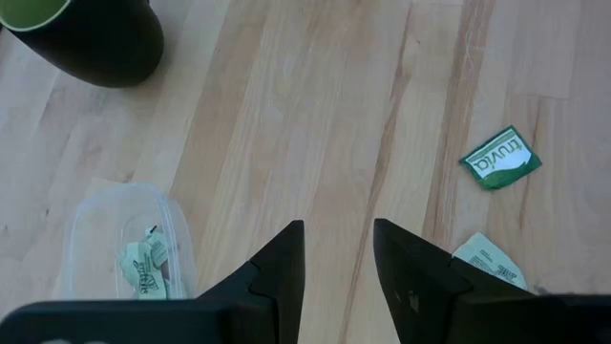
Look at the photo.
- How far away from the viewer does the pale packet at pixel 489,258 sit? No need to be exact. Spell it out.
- Twenty-three centimetres
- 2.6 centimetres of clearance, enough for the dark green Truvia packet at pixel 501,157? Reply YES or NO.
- NO
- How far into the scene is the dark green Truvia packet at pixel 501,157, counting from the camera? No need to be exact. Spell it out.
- Twenty-five centimetres
